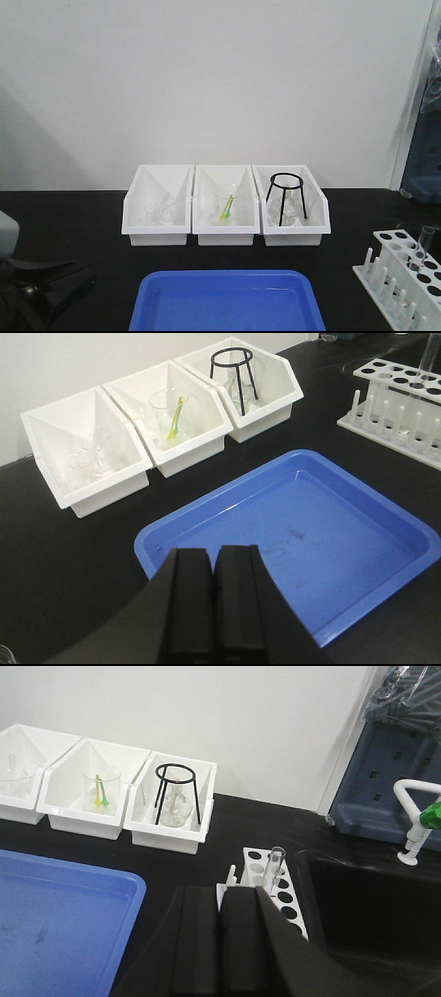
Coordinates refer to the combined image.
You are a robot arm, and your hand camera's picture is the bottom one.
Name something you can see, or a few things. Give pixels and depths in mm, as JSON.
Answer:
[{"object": "black sink", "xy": [372, 907], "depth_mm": 804}, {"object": "rack", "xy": [286, 903], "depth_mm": 487}]

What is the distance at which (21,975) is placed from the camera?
0.43 m

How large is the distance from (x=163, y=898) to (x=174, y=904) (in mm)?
489

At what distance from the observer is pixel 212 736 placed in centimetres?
82.9

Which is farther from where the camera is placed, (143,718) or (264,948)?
(143,718)

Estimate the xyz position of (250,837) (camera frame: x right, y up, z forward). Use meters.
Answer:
(0.066, -0.036, 0.771)

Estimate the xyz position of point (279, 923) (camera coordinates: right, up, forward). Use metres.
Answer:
(0.016, -0.028, 0.095)

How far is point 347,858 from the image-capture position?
2.520 feet

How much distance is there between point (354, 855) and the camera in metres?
0.78

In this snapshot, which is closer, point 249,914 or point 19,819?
point 249,914

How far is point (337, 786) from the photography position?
86.6 cm

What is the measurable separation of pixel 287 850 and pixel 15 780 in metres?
0.60

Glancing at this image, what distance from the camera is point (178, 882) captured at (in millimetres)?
612

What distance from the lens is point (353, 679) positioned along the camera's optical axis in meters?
0.74

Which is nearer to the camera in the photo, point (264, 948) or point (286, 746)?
point (264, 948)

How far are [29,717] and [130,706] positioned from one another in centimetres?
25.5

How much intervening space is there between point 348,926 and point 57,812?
2.317ft

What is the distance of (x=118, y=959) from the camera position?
439 mm
